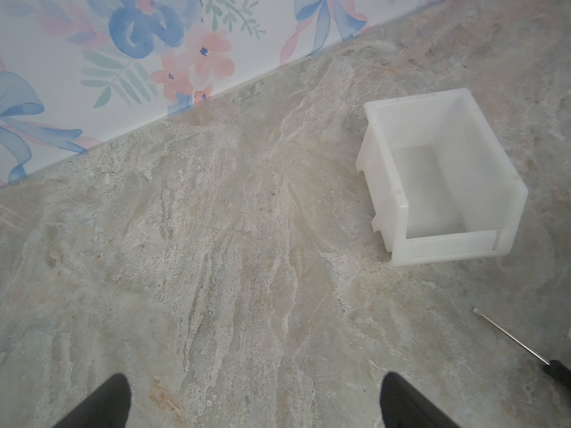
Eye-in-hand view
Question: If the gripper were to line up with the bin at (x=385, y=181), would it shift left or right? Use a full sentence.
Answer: With respect to the fingers, the bin at (x=385, y=181) is located on the right.

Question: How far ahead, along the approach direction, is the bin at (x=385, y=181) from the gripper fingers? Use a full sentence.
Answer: The approach depth from the fingertips to the bin at (x=385, y=181) is about 0.211 m.

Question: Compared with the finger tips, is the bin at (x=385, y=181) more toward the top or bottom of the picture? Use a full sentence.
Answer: The bin at (x=385, y=181) is nearer the top of the picture than the finger tips.

